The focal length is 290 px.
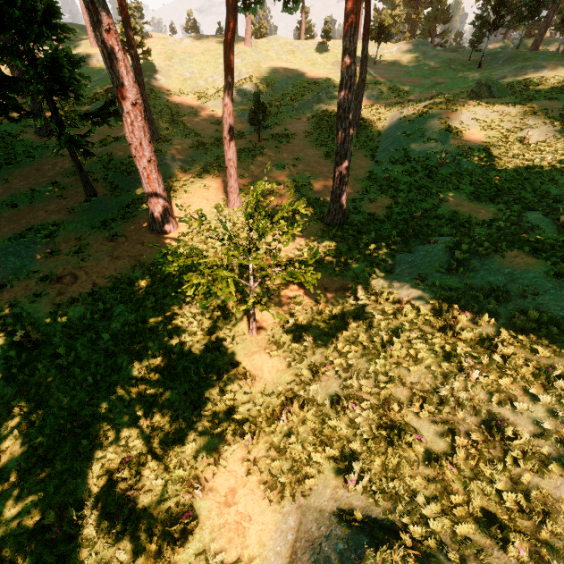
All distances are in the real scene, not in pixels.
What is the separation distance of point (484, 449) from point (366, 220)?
10.9 meters

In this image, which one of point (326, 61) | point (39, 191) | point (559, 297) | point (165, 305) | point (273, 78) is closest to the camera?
point (559, 297)

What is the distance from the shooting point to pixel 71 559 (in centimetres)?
584

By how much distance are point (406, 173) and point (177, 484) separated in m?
18.8

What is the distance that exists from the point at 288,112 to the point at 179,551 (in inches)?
1271

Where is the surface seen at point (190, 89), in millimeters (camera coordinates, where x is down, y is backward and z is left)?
(-21330, -31879, 10139)

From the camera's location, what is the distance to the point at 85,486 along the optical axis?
6.78 metres

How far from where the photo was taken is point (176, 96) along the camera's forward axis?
30289 mm

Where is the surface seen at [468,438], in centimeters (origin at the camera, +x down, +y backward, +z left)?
(336, -613, -401)

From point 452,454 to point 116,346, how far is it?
33.0 ft

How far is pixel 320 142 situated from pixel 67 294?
20.9 meters

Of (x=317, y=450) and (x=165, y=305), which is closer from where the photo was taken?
(x=317, y=450)

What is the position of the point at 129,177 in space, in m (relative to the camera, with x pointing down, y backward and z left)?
(-6.45, -17.71, 9.46)

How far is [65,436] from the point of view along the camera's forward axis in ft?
24.9

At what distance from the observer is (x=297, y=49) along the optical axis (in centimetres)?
4128

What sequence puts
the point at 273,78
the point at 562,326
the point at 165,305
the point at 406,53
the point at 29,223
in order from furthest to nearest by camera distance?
1. the point at 406,53
2. the point at 273,78
3. the point at 29,223
4. the point at 165,305
5. the point at 562,326

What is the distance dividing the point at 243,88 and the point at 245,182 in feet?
57.8

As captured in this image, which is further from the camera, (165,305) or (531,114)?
(531,114)

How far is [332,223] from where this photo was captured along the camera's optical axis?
14.7m

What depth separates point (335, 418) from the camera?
7351 millimetres

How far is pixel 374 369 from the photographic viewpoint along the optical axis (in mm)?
7750

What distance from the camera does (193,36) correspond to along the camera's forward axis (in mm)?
46691
